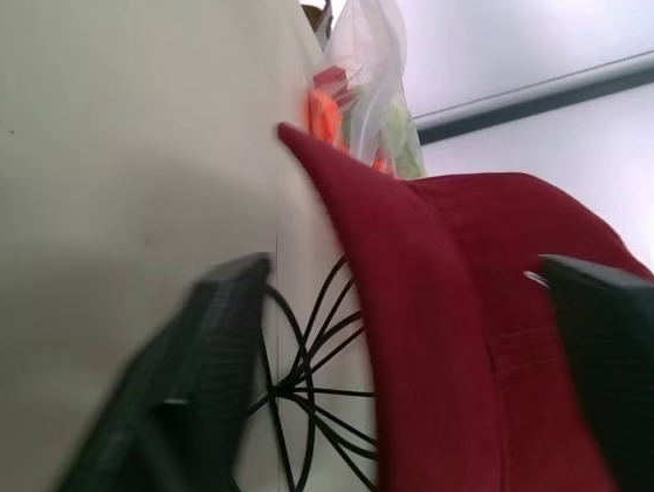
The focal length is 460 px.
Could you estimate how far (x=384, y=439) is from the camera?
0.08 m

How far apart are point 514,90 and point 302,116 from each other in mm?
556

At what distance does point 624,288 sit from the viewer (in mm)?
73

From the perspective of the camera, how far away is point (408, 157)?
1.560 feet

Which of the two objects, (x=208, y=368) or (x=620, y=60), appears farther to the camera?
(x=620, y=60)

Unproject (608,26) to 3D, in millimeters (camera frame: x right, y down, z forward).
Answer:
(498, -387, 795)

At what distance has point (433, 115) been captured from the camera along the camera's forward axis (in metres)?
0.88

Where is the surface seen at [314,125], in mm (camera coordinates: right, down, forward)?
(-11, -107, 407)

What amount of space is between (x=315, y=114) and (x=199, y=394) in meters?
0.37

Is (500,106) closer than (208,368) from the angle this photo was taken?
No

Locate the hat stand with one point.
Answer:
[298,409]

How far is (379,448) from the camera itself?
7.9cm

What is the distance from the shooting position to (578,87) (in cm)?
81.3

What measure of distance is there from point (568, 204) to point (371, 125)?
0.791 ft

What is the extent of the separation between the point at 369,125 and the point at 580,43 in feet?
2.12

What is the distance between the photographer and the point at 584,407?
8.7 cm

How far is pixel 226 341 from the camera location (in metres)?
0.07
